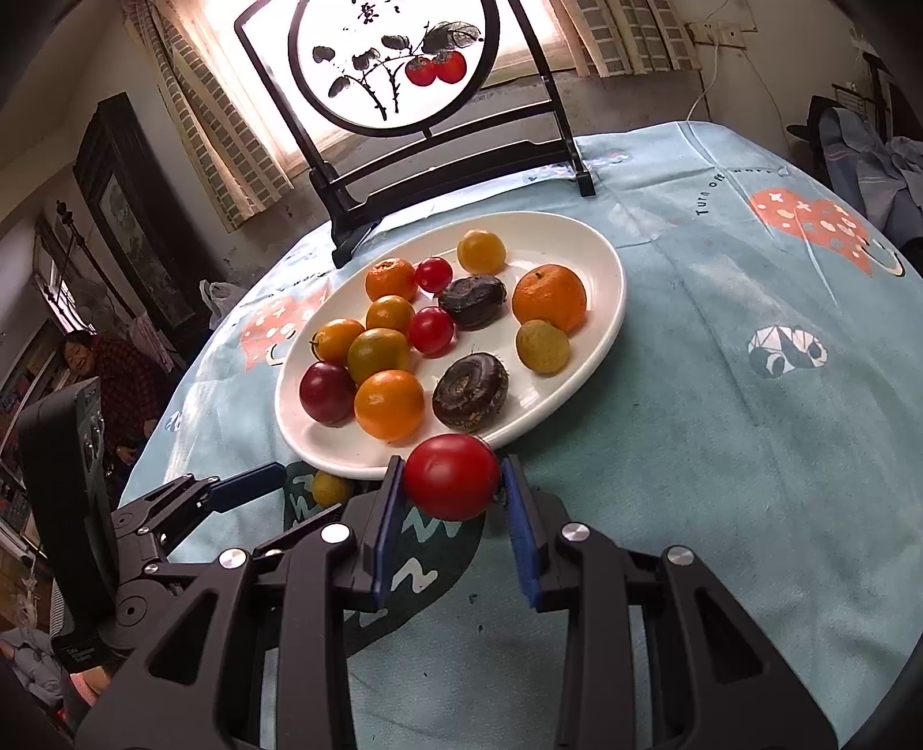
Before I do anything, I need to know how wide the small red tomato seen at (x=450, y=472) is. 0.030 meters
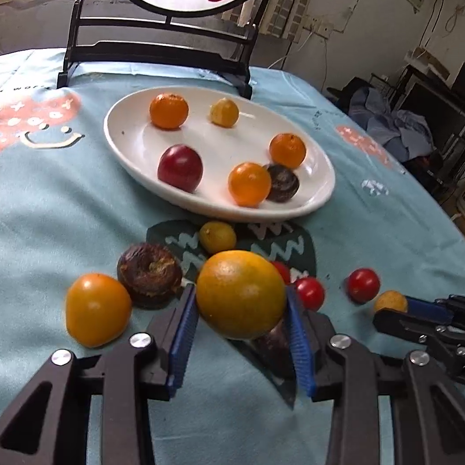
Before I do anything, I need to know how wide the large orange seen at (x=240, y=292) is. 0.038 meters
